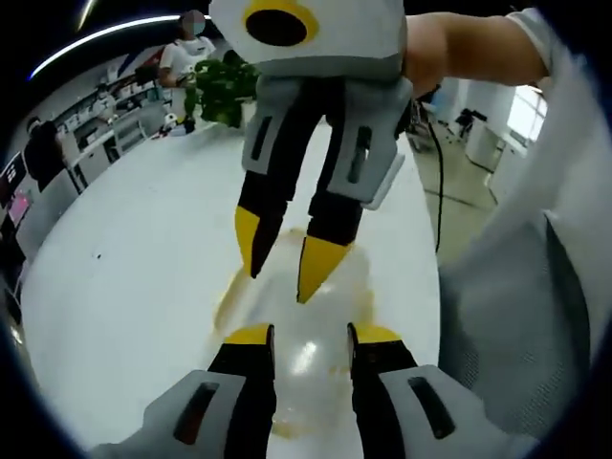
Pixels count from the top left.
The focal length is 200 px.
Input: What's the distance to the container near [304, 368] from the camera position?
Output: Close to 17.2 centimetres.
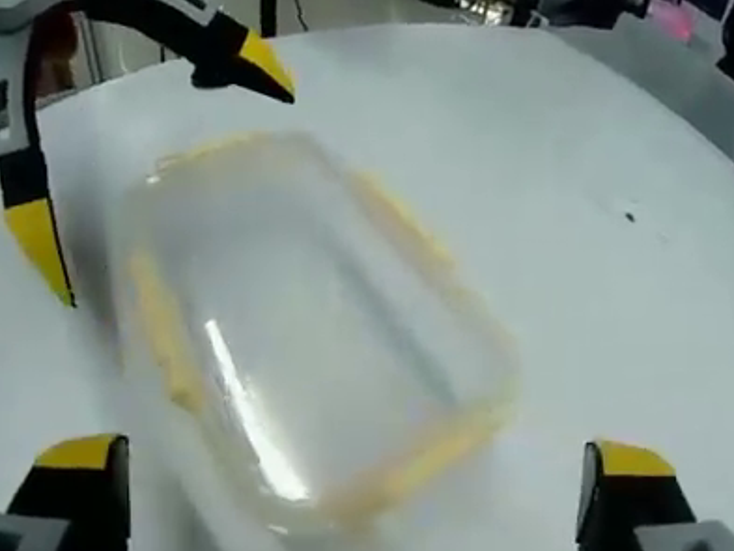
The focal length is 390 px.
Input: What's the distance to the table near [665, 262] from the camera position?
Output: Close to 28.4 centimetres.
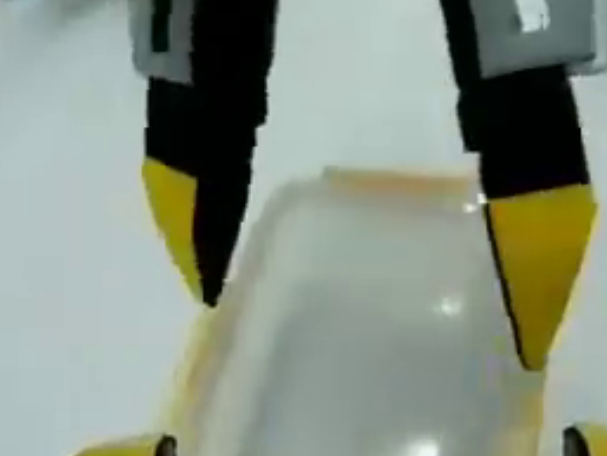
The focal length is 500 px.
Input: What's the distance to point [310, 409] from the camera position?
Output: Close to 21.6 centimetres.
